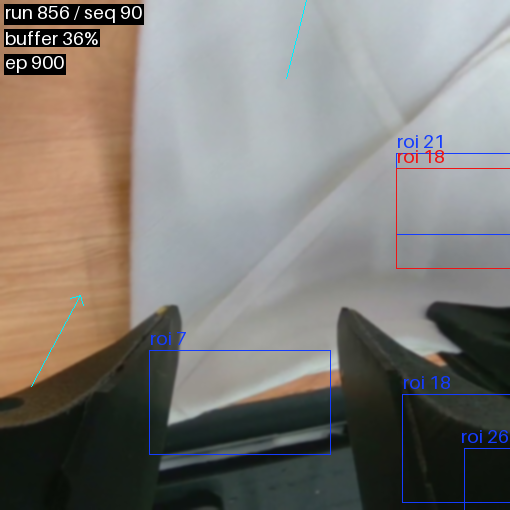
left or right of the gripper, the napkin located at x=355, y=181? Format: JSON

{"estimate": "right"}

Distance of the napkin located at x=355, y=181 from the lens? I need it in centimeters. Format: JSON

{"estimate_cm": 20.4}

